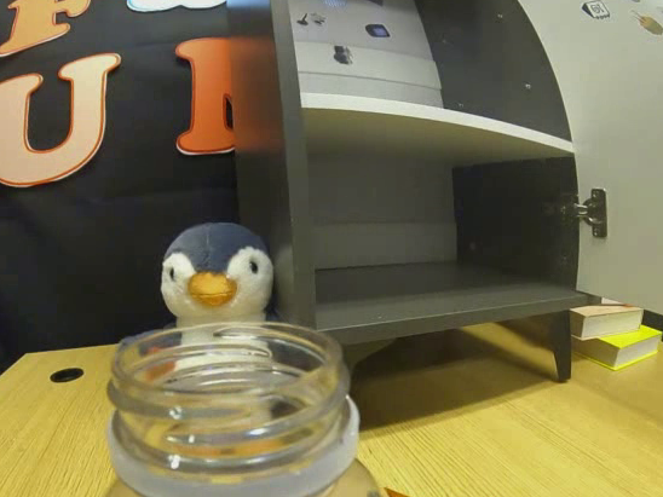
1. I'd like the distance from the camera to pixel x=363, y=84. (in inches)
23.3 in.
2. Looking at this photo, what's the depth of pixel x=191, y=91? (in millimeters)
640 mm.
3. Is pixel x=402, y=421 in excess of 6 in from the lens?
Yes.
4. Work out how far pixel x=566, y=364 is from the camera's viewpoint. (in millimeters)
The depth is 417 mm.
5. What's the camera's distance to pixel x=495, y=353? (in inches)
I'd estimate 20.9 in.
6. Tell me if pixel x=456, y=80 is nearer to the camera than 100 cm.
Yes.
